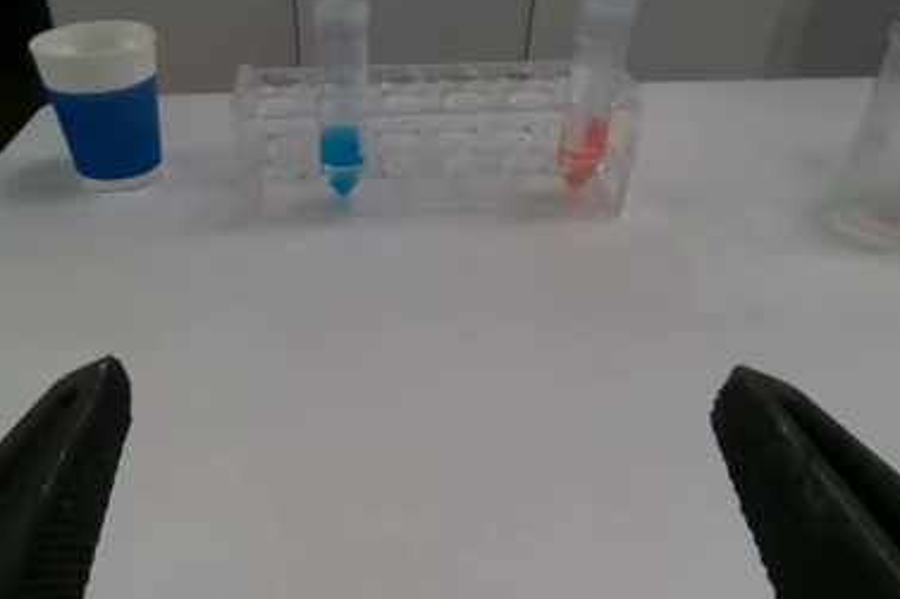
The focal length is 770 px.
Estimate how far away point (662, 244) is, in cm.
45.3
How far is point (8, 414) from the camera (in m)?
0.350
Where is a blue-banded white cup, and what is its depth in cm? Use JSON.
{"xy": [94, 56], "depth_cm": 45.9}
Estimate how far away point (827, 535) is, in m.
0.088
